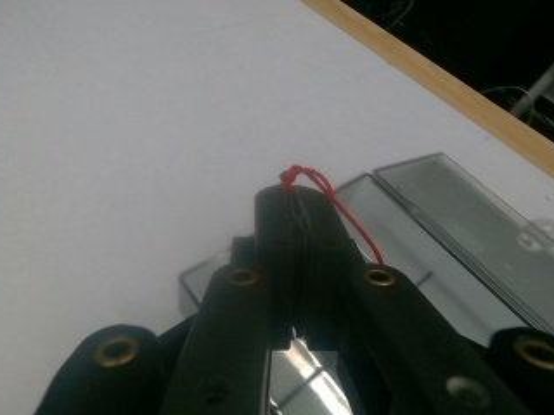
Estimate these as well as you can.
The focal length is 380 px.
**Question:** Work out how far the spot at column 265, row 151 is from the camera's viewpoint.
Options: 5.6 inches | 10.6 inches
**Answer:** 10.6 inches

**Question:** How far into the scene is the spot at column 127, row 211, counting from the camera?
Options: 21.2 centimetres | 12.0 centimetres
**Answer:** 21.2 centimetres

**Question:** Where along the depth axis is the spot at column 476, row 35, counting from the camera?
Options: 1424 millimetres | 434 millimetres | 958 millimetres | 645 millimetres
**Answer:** 1424 millimetres

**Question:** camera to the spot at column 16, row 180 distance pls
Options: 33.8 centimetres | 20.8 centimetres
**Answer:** 20.8 centimetres

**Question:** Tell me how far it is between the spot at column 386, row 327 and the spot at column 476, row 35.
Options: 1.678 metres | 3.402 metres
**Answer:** 1.678 metres

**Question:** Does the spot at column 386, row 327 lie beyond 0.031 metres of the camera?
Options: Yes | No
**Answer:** Yes

